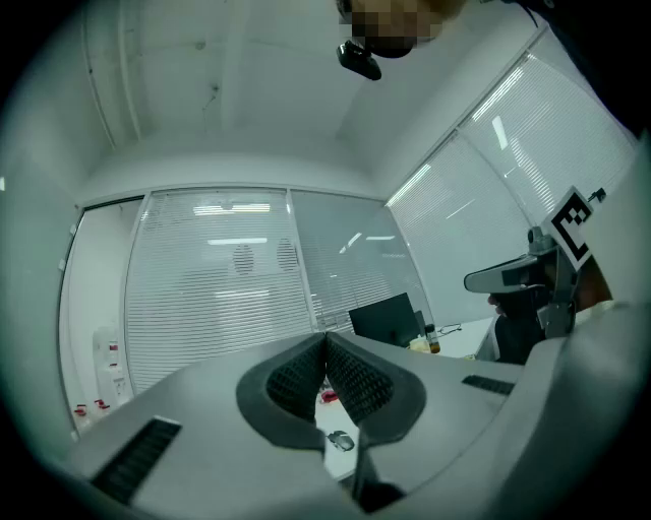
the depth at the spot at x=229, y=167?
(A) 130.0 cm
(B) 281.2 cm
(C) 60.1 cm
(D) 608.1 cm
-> (A)
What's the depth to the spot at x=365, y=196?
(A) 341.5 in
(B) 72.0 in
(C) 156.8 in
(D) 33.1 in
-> (B)
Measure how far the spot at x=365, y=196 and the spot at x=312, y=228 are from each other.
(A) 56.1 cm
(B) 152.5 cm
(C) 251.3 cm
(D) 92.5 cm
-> (D)
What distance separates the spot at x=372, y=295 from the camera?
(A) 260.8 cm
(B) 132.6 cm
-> (B)
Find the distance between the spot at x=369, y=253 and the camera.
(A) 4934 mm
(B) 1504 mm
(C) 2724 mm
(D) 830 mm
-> (B)
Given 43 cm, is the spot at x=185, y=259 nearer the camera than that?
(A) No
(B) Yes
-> (A)
